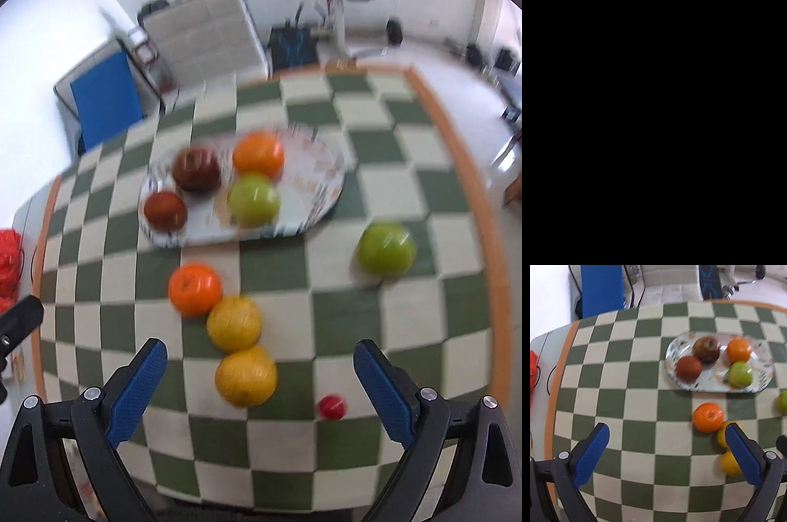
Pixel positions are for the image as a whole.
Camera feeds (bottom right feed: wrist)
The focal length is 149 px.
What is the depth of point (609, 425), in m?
0.33
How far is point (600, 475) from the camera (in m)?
0.29
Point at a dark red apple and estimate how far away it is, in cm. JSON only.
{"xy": [707, 349], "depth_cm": 30.2}
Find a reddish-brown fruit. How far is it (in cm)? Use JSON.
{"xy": [689, 369], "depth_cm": 29.6}
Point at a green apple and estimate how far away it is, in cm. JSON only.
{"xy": [740, 375], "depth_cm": 28.5}
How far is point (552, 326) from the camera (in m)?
0.67
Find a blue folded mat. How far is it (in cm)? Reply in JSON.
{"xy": [602, 282], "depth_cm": 72.9}
